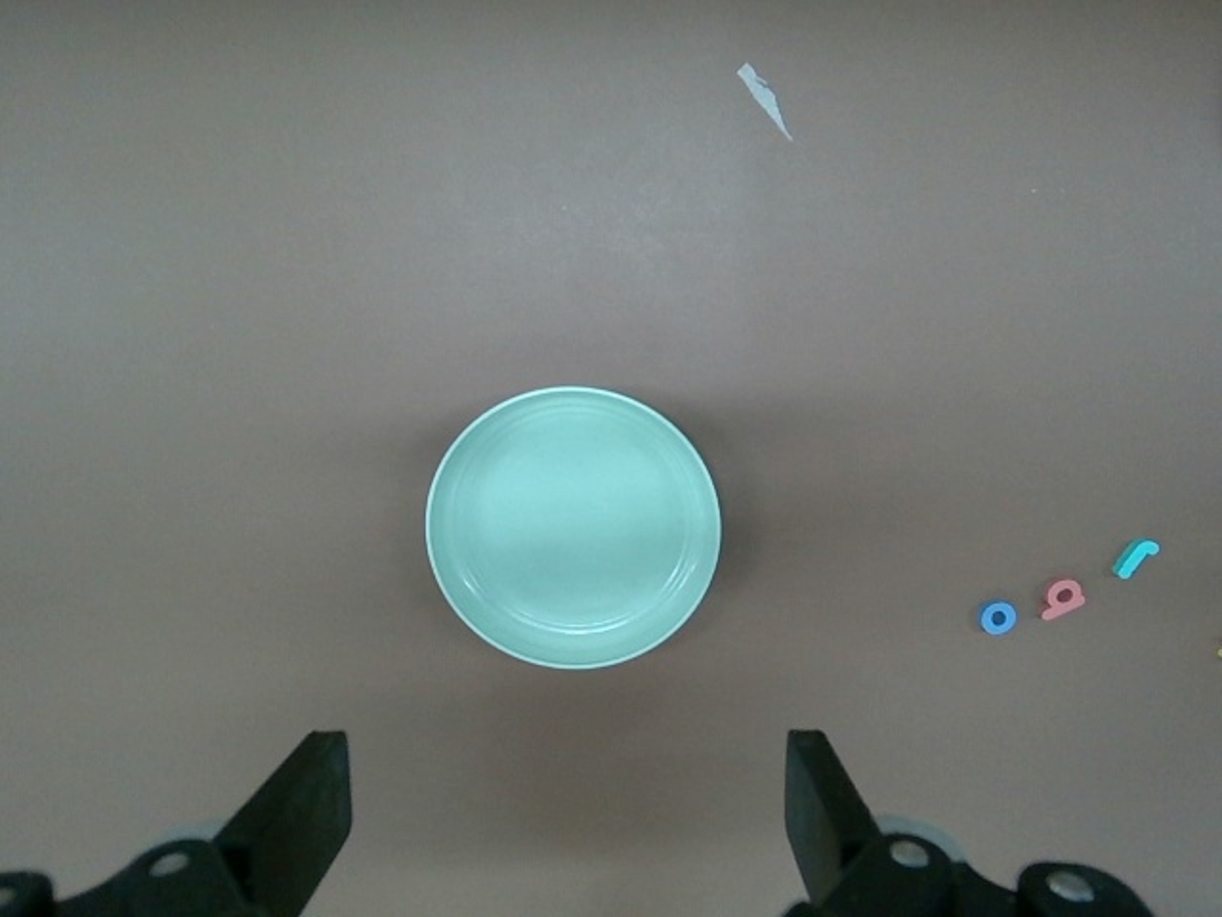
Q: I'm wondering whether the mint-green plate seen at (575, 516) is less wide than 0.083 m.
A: no
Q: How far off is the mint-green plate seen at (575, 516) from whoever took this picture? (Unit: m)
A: 0.517 m
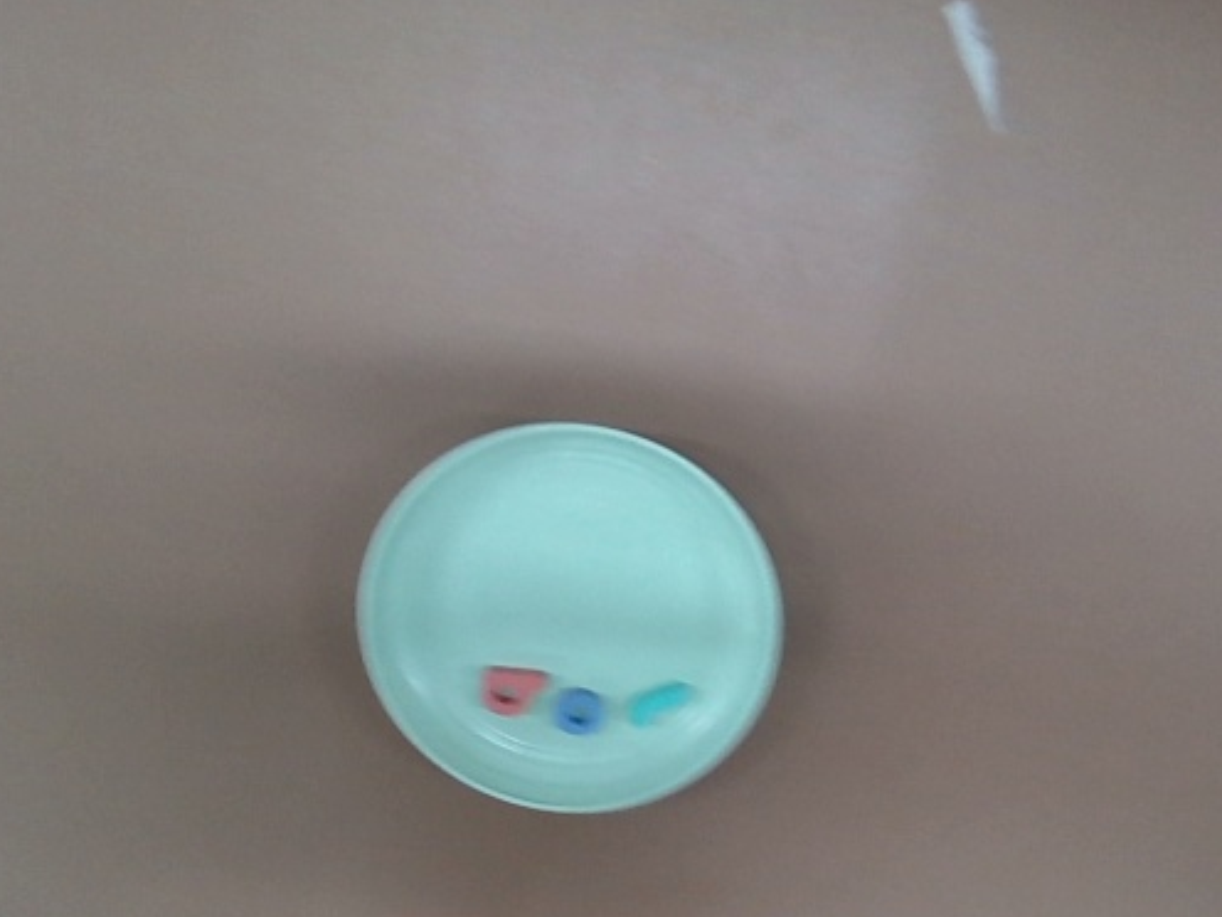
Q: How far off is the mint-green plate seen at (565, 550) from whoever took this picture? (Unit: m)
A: 0.464 m
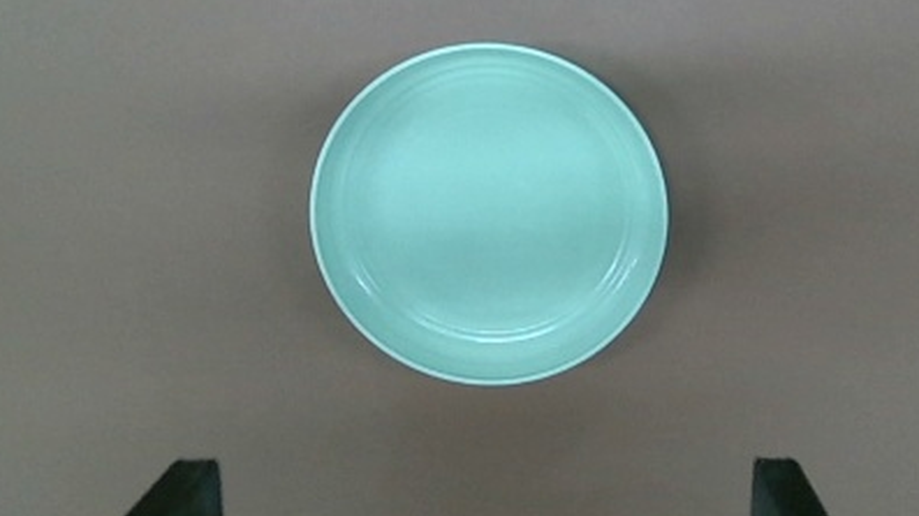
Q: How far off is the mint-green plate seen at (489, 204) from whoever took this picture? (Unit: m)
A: 0.517 m
